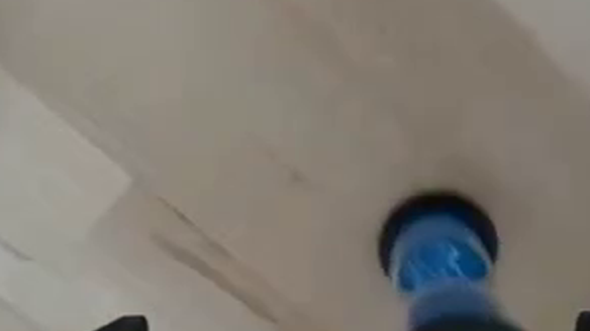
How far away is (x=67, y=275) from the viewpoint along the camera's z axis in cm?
28.9

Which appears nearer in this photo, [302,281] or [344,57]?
[344,57]

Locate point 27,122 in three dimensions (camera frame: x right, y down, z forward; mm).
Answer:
(-107, -17, 268)

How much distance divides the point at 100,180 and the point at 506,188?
0.530 feet

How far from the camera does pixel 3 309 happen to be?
11.81 inches

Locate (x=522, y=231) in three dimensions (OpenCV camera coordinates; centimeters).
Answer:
(8.8, 2.6, 25.2)

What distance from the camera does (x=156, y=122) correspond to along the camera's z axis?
0.26 m

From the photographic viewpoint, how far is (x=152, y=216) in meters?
0.27

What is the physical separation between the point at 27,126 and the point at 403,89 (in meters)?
0.15

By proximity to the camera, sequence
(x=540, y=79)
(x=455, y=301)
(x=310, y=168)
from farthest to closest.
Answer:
(x=310, y=168) → (x=540, y=79) → (x=455, y=301)

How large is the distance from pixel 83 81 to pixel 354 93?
10.4cm

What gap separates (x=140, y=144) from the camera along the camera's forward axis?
26.4cm

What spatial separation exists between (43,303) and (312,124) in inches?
5.94

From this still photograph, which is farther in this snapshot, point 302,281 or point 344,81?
point 302,281

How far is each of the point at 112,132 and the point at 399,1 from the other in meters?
0.12

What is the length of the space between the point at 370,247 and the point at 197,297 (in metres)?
0.08

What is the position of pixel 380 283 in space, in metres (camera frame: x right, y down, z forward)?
(0.036, 0.049, 0.268)

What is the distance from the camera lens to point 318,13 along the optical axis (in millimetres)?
238

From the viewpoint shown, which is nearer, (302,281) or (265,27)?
(265,27)

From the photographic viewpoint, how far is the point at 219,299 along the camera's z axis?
0.28m

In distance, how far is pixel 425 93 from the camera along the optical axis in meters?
0.24

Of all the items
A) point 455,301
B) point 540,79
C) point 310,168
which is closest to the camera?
point 455,301

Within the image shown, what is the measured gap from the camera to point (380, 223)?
0.850ft
